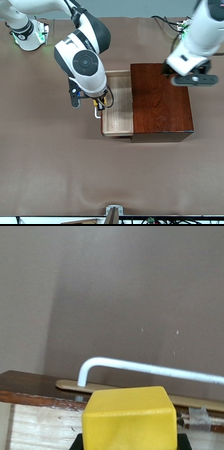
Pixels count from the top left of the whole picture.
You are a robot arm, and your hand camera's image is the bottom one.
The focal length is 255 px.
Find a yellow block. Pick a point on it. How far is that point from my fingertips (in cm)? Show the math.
Where the fingertips would meet: at (132, 445), depth ≈ 16.4 cm
Yellow block: at (129, 442), depth ≈ 13.2 cm
Ahead = object depth - fingertip depth = 13.2 - 16.4 = -3.2 cm
Right of the fingertips ≈ 0.0 cm
Down from the fingertips ≈ -1.3 cm
Distance = sqrt(ahead^2 + right^2 + down^2) = sqrt((-3.2)^2 + 0.0^2 + (-1.3)^2) = 3.5 cm
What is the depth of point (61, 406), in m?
0.210
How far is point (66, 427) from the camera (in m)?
0.279
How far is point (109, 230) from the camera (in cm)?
36.1
